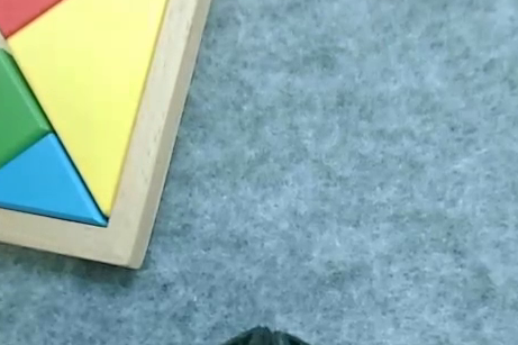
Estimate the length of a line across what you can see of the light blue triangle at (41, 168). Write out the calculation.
True size ≈ 2.3 cm
Opposite edges: (33, 212), (48, 135)
Size in pixels = √((48 - 33)² + (212 - 135)²) = 78 px
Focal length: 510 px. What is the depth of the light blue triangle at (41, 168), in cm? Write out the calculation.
Distance = focal length × true size / size in pixels = 510 × 2.3 / 78 = 15.0 cm
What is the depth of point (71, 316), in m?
0.15
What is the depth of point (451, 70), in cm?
14.6
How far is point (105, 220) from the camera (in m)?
0.14
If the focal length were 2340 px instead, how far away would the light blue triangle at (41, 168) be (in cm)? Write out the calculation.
Distance = focal length × true size / size in pixels = 2340 × 2.3 / 78 = 69.0 cm
